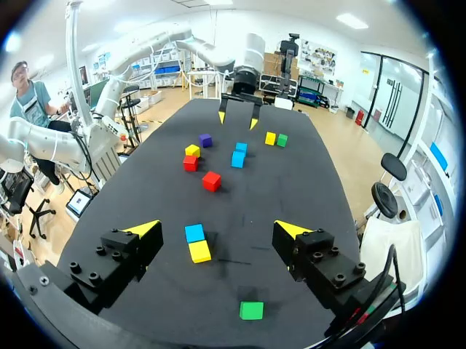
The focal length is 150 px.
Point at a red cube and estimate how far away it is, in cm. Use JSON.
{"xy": [212, 179], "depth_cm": 33.5}
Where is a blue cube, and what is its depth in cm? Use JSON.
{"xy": [194, 232], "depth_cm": 24.4}
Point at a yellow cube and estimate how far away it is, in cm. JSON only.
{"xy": [199, 251], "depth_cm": 22.0}
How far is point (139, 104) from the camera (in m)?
2.382
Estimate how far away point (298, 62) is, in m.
3.143
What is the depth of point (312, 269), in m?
0.049
